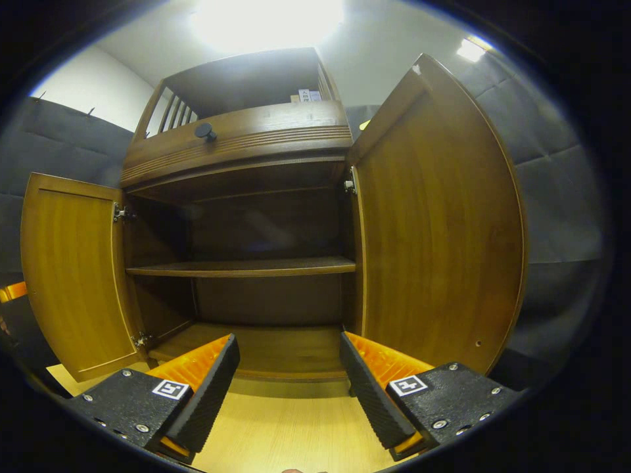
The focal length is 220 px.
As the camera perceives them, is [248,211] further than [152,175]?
Yes

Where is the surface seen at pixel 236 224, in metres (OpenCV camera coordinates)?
(-0.274, -0.050, 0.700)

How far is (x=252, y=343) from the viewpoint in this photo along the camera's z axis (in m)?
0.509

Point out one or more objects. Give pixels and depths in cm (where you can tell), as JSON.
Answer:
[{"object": "floor", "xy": [286, 433]}, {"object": "brown wooden shoe cabinet", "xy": [233, 140], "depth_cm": 36.6}, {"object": "round dark knob", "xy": [206, 131], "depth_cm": 32.9}]

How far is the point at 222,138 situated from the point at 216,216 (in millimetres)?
401

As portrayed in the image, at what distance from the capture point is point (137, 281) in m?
0.385

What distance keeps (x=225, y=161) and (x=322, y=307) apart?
0.594 m

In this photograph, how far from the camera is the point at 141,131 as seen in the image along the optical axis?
1.227 feet

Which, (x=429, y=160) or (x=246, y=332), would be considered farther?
(x=246, y=332)

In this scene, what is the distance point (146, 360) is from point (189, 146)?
631mm

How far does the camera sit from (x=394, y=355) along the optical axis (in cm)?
9.7

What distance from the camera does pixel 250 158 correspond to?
370 mm

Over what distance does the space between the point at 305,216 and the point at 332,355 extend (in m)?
0.492

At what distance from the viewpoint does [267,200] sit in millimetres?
701

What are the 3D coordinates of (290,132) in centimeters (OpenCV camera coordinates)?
(-4.3, -23.5, 37.0)

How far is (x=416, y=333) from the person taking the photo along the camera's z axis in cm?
18.4

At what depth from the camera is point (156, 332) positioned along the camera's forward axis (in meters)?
0.409

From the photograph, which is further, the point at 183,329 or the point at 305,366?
the point at 183,329
